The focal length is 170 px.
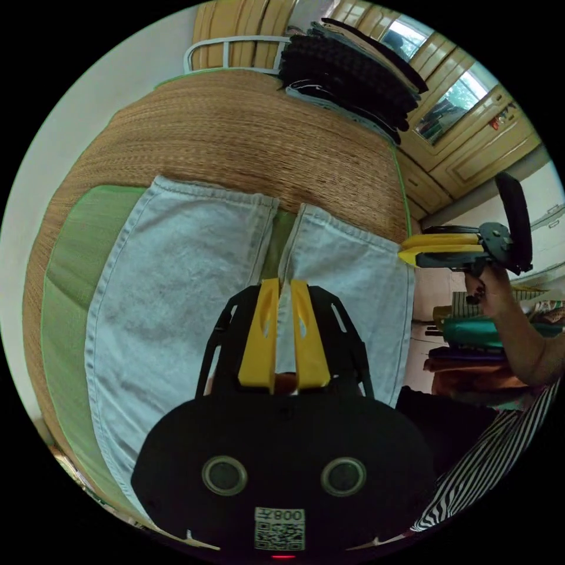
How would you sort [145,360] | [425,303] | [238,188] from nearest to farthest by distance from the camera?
[145,360] → [238,188] → [425,303]

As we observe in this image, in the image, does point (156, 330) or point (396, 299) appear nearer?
point (156, 330)

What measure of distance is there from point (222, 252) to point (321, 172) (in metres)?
0.265

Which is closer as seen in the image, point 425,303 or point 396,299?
point 396,299

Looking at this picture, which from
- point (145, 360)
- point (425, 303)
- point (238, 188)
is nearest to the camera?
point (145, 360)

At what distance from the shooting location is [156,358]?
0.196 meters

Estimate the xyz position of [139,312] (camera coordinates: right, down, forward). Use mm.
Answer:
(-229, 38, 198)

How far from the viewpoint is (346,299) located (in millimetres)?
274

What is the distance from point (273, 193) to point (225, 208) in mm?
91

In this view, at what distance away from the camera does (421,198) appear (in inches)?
40.95

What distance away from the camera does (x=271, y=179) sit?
27.6cm

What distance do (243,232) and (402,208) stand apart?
0.395 m

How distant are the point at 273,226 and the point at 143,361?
1.018 ft

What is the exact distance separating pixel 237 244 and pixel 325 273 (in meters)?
0.150

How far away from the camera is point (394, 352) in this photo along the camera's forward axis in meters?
0.275

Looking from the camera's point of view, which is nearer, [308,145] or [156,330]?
[156,330]

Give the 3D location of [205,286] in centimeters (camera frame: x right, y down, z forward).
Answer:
(-11.7, -0.2, 22.9)

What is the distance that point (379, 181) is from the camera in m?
0.333

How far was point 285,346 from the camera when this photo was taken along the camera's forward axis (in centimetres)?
23.6

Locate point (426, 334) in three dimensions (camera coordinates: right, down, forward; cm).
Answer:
(127.0, 41.5, 110.6)

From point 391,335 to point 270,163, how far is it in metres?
0.420

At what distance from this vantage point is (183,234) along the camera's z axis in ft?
0.764

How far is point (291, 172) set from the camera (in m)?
0.285
